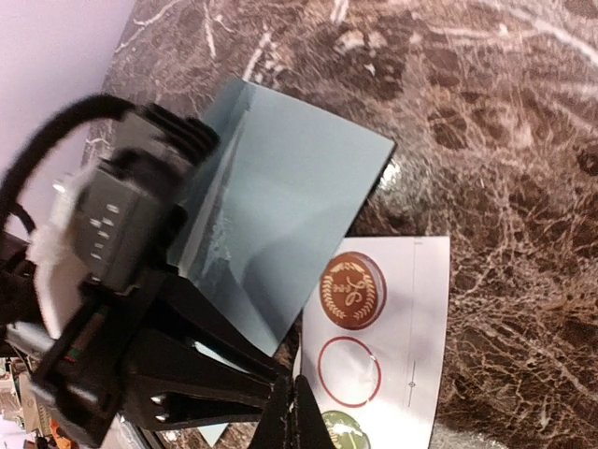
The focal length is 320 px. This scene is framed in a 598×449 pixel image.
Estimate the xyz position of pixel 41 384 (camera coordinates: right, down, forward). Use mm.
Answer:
(-84, 54, 76)

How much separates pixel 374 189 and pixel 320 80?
2.55 inches

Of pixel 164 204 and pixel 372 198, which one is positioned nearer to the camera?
pixel 164 204

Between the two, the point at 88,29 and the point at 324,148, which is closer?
the point at 324,148

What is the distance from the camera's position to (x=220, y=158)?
0.193 metres

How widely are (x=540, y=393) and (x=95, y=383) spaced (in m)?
0.152

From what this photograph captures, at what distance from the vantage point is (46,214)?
0.473 meters

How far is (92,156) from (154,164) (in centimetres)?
45.7

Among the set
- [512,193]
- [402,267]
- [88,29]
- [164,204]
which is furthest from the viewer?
[88,29]

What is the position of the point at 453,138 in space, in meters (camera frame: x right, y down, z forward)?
(0.061, -0.032, 0.107)

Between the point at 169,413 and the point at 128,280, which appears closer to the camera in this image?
the point at 128,280

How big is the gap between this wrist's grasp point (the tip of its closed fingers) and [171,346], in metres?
0.049

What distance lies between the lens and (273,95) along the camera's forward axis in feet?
0.556

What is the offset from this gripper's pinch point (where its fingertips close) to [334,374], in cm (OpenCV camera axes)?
(1.9, 1.4, 3.7)

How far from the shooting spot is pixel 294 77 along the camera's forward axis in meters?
0.161

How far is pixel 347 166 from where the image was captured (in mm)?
135

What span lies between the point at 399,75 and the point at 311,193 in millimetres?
67

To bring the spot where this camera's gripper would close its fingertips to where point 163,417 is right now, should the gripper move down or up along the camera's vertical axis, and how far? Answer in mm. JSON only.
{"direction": "down", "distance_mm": 37}

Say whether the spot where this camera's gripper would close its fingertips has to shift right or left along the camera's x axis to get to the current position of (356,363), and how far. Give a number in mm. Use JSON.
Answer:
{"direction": "right", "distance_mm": 28}

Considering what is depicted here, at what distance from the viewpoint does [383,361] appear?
0.117 meters

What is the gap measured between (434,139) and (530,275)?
62mm

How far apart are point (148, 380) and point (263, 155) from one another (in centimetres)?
12.3

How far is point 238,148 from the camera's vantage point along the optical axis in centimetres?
18.3

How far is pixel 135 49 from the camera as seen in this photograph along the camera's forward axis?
0.353 meters

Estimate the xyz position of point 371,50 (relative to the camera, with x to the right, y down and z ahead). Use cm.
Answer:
(3.8, -8.2, 13.2)

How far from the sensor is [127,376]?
98 millimetres

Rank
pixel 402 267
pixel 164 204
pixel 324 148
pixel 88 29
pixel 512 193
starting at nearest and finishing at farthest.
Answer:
pixel 164 204 < pixel 512 193 < pixel 402 267 < pixel 324 148 < pixel 88 29
